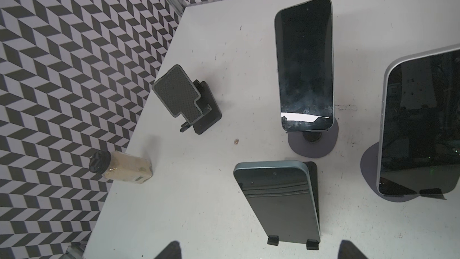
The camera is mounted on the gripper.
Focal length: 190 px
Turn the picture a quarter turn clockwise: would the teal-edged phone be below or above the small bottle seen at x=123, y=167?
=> below
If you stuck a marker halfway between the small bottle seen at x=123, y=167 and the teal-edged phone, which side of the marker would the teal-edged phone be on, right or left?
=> right
